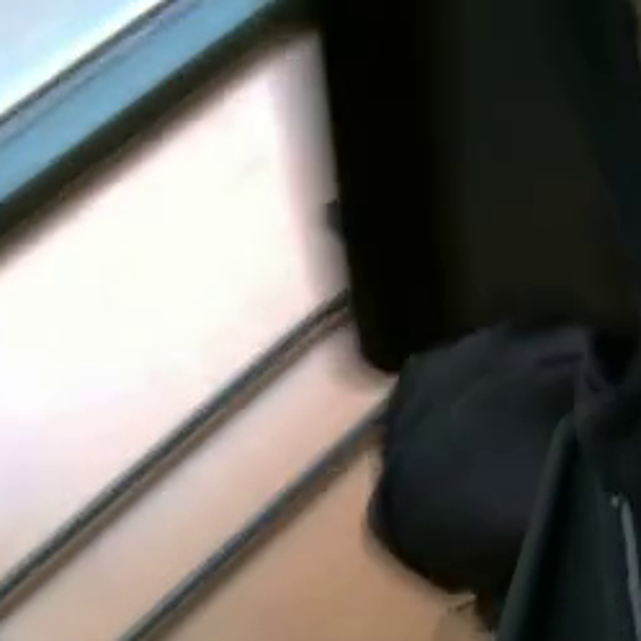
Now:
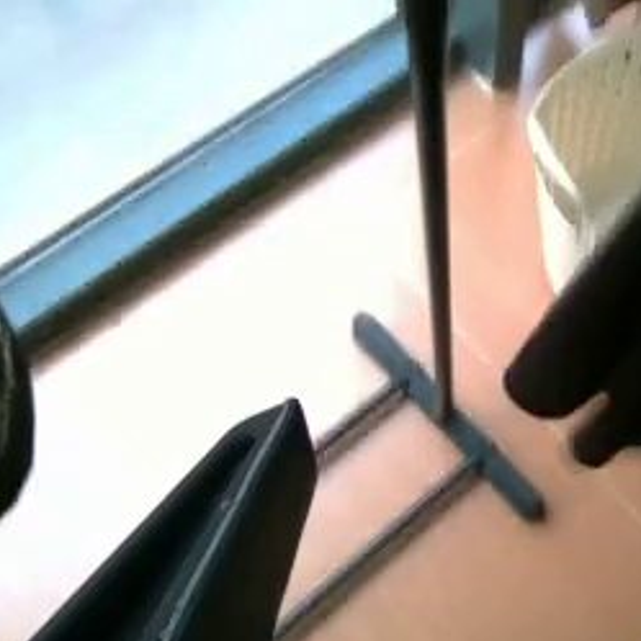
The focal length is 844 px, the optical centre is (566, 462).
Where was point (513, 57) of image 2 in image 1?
out of view
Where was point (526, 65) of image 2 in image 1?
out of view
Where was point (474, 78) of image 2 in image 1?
out of view
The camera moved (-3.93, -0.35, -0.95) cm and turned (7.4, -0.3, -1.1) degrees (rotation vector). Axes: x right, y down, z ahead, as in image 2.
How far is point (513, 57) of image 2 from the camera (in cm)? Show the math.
Same point in image 1: out of view, so can't triangulate
Depth by eye ≈ 148.4 cm
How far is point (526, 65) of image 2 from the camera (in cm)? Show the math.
Same point in image 1: out of view, so can't triangulate
Depth by eye ≈ 153.7 cm
